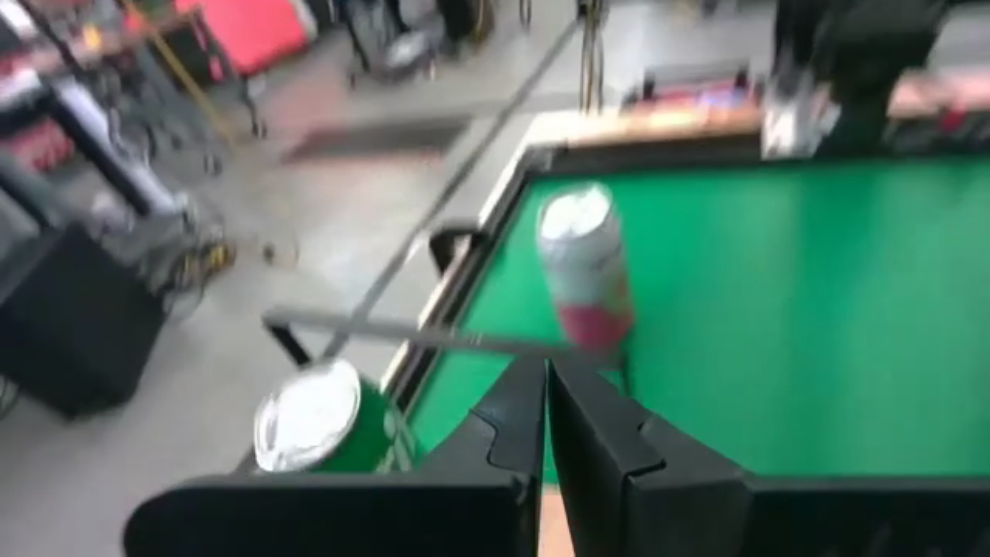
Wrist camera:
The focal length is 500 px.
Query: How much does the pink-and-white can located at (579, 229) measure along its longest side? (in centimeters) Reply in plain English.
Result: It's about 13.1 cm long.
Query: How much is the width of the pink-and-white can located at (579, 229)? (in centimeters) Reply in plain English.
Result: My estimate is 6.1 cm.
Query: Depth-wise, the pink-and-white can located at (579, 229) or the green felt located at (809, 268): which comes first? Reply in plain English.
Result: The nearer one is the pink-and-white can.
